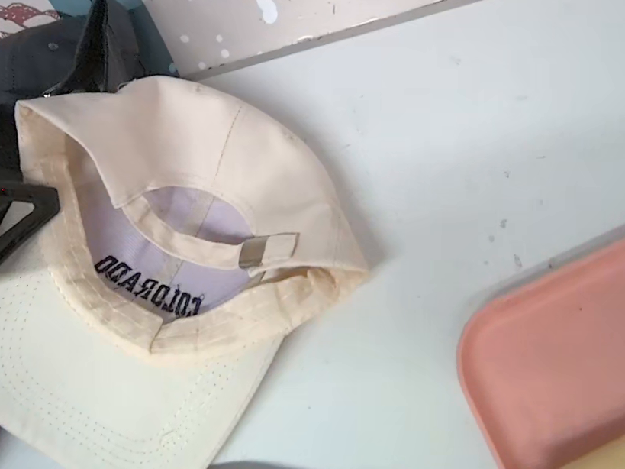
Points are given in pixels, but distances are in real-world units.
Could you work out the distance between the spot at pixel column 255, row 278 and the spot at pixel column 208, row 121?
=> 11.3 cm
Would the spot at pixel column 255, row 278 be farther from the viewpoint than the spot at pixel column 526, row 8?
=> nope
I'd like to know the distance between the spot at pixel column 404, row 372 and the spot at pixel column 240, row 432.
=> 10.0 cm
